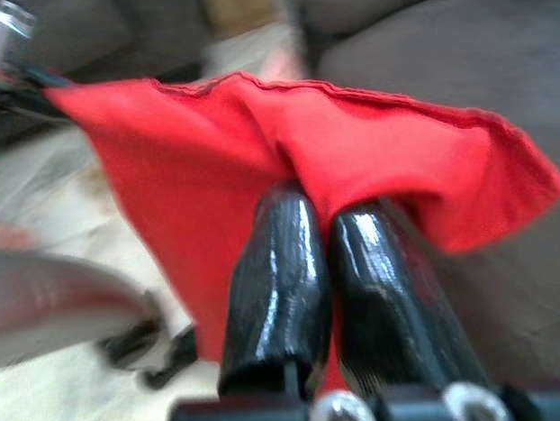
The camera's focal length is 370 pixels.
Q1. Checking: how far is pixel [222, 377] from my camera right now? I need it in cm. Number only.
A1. 6.4

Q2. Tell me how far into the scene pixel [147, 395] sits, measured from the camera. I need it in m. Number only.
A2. 0.773

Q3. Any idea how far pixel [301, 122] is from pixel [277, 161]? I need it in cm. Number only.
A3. 1.3

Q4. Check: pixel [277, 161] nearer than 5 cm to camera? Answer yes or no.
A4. No.

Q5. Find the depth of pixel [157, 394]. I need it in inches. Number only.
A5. 30.2

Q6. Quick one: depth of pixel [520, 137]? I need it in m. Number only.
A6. 0.081

